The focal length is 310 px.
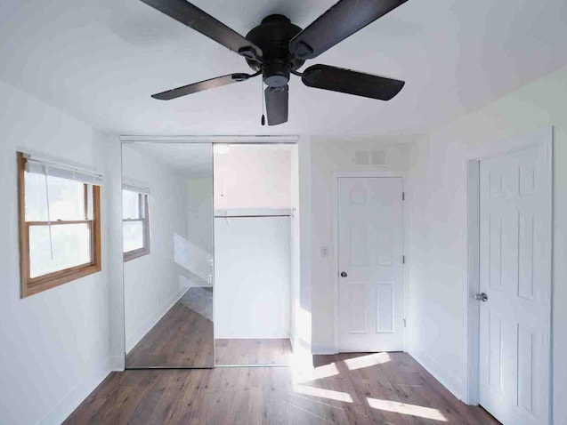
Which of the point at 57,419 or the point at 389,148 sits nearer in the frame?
the point at 57,419

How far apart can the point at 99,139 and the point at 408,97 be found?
2735 mm

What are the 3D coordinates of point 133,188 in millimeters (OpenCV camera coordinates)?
(-1523, -239, 3156)

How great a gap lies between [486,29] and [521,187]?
119cm

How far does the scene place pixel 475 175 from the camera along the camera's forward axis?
98.0 inches

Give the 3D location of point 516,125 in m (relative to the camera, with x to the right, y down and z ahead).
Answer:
(1.54, -0.57, 2.05)

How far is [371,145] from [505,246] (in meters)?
1.64

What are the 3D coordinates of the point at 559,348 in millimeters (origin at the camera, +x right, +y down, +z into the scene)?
(1582, 778, 1785)

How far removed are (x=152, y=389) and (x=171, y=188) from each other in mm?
1867

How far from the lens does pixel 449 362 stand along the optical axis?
2735mm

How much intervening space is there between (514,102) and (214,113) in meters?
2.10

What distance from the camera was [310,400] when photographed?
259cm

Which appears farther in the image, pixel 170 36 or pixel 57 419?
pixel 57 419

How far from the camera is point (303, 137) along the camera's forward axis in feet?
10.5

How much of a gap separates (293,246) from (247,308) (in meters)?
0.98

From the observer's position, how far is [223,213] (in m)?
3.87

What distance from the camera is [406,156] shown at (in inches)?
135

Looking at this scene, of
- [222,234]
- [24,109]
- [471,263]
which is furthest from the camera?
[222,234]

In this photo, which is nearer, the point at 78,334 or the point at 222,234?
the point at 78,334

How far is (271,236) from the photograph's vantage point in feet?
12.7

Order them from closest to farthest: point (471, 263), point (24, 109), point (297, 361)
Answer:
1. point (24, 109)
2. point (471, 263)
3. point (297, 361)

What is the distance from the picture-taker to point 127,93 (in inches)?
80.3

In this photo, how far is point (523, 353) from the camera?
208 cm
